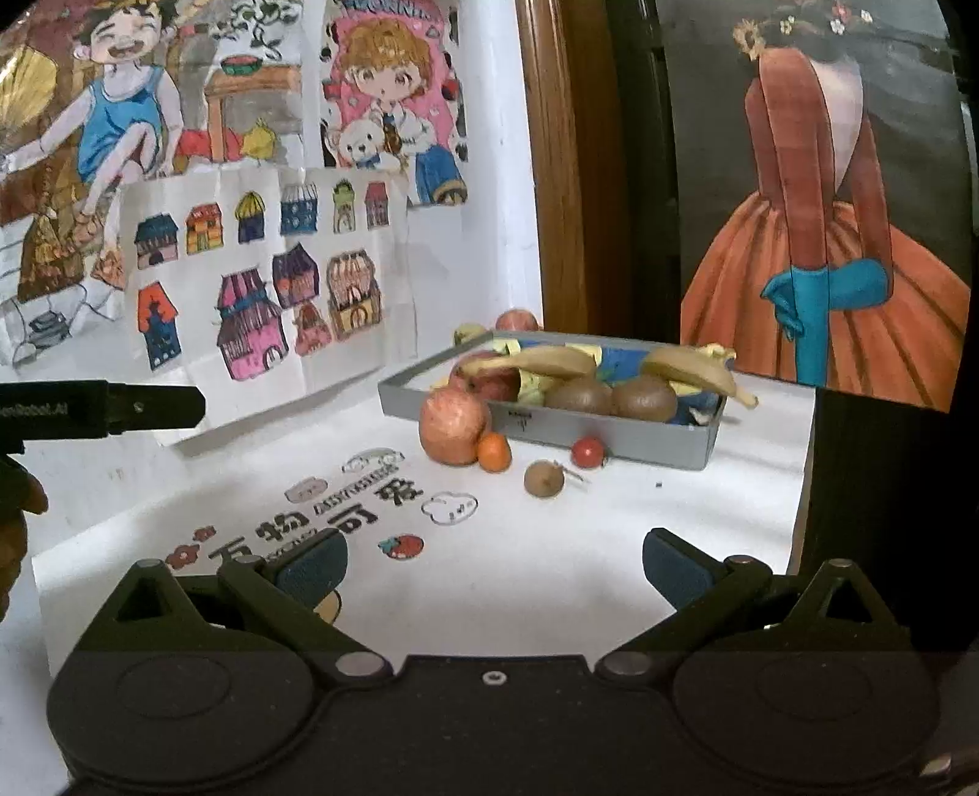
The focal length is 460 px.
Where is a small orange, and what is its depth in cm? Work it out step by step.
Position in the image: (494, 454)
Opposite edges: (494, 432), (494, 473)
Apparent span = 473 - 432 = 41 px
Physical span ~ 3.3 cm
Distance = focal length * physical span / apparent span = 460 * 3.3 / 41 = 37.0 cm
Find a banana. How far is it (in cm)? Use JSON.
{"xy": [674, 363], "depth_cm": 39.1}
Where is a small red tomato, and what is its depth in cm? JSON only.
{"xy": [589, 452], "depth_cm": 36.6}
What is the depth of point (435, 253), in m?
0.62
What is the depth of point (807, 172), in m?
0.56
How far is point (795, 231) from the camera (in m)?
0.62
